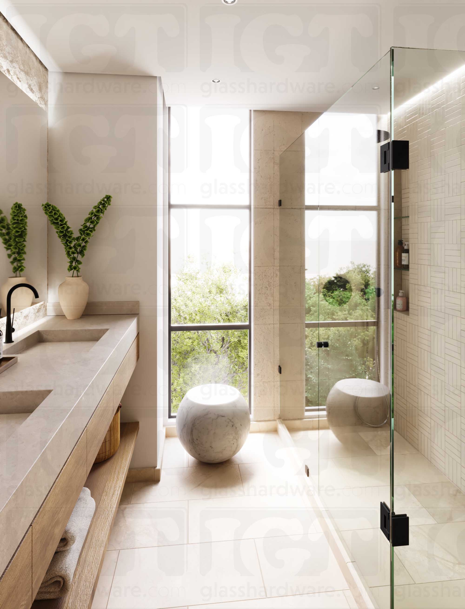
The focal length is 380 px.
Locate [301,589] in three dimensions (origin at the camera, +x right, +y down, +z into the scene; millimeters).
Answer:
(303, 1246, 1649)

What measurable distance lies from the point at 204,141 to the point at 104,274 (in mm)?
1382

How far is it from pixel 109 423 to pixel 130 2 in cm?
181

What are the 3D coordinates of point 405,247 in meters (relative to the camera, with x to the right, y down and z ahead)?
(0.57, -0.19, 1.24)

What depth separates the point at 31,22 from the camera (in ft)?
5.90

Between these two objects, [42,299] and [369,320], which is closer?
[369,320]

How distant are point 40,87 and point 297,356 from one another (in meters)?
2.26

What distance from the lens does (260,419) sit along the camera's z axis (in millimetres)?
3121

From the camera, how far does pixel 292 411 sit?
274 centimetres

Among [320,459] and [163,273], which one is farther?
[163,273]

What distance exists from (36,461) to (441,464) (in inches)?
47.5

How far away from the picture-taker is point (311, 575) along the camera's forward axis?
1.71 m

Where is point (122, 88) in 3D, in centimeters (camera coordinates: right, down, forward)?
(-68, -133, 231)

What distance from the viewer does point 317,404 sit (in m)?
2.14

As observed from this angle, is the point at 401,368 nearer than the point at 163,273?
Yes

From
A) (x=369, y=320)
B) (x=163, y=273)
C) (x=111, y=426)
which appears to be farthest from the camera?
(x=163, y=273)

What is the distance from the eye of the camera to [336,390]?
1847 mm

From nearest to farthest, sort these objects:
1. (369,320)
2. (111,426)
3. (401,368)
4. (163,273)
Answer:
(401,368)
(369,320)
(111,426)
(163,273)

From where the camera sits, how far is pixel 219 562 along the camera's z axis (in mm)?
1801

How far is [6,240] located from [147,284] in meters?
0.84

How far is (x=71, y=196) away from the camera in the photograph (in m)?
2.32

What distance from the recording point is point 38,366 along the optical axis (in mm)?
1424

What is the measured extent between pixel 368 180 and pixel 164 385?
2.23 meters
